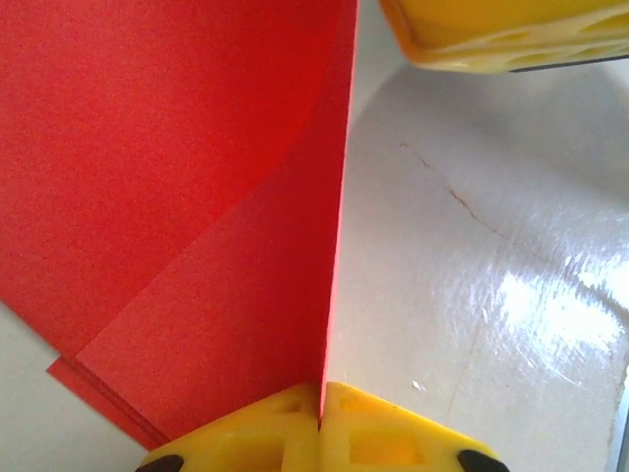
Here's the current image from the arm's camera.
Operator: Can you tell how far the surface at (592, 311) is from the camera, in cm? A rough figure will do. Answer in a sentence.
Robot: The surface at (592, 311) appears at a camera distance of 18 centimeters.
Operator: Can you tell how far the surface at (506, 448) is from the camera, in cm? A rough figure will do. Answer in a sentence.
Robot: The surface at (506, 448) appears at a camera distance of 14 centimeters.
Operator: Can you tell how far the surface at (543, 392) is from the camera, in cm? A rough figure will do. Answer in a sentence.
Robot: The surface at (543, 392) appears at a camera distance of 15 centimeters.
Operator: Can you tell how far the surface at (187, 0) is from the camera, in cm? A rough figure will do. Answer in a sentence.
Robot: The surface at (187, 0) appears at a camera distance of 10 centimeters.
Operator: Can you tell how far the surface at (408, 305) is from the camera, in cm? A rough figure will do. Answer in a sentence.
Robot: The surface at (408, 305) appears at a camera distance of 12 centimeters.
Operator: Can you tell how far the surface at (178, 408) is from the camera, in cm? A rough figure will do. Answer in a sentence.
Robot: The surface at (178, 408) appears at a camera distance of 8 centimeters.
